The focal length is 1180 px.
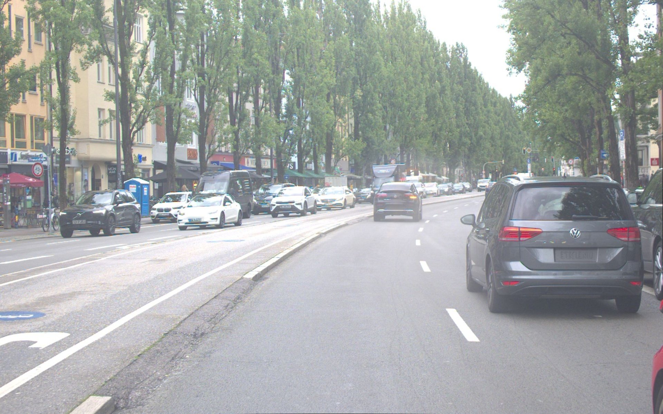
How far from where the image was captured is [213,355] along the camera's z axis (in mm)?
10546

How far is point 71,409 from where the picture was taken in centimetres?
748

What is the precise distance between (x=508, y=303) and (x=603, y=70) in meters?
45.1

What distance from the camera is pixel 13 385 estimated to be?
8.64 metres

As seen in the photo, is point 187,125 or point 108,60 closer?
point 108,60

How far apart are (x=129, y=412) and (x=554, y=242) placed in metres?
6.46

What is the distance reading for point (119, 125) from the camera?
7935 centimetres

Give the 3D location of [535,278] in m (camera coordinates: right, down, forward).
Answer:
(2.28, 0.83, 13.09)

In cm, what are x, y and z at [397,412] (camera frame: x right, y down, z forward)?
(46, 141, 802)

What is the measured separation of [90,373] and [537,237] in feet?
19.4

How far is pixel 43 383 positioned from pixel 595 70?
2064 inches

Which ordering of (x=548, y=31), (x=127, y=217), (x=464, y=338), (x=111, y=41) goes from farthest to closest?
1. (x=111, y=41)
2. (x=548, y=31)
3. (x=127, y=217)
4. (x=464, y=338)

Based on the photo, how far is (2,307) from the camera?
46.8 ft

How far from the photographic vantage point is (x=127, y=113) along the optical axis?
70.9 meters

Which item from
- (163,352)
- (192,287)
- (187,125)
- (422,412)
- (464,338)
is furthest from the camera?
(187,125)

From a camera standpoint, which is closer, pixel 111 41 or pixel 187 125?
pixel 111 41

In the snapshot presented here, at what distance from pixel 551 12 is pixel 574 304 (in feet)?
122

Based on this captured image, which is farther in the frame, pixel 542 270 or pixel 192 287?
pixel 192 287

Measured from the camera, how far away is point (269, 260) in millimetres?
21927

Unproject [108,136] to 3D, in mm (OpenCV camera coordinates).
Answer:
(-14440, -4327, 77503)

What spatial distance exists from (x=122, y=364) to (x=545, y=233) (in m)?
5.50

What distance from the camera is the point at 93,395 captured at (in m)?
7.99

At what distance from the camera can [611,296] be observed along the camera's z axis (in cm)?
1303
